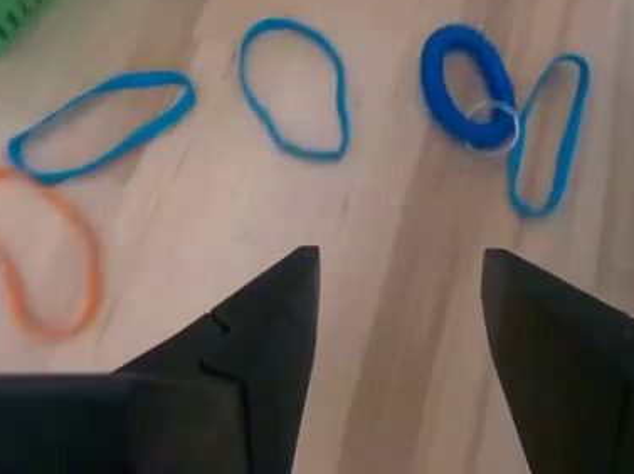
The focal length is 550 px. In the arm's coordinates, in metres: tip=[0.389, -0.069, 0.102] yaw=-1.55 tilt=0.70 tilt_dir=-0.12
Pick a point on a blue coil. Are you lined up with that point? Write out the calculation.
Blue coil: at (470, 78)
Going straight down, the gripper lands at: (354, 312)
Offset right in the image ≈ 0.052 m
Offset up in the image ≈ 0.105 m
Image right, in the arm's axes = (cos(yaw), sin(yaw)) = (cos(-1.55), sin(-1.55)) = (0.021, -1.000)
Image up, in the arm's axes = (-sin(yaw), cos(yaw)) = (1.000, 0.021)
Move = offset right * image right + offset up * image up = 0.052 * (0.021, -1.000) + 0.105 * (1.000, 0.021) = (0.106, -0.050) m
Goal = tip + move = (0.389, -0.069) + (0.106, -0.050) = (0.495, -0.119) m
Distance to move = sqrt(0.106^2 + (-0.050)^2) = 0.117 m
Lined up (within 0.02 m)? 0.117 >= 0.02, so no
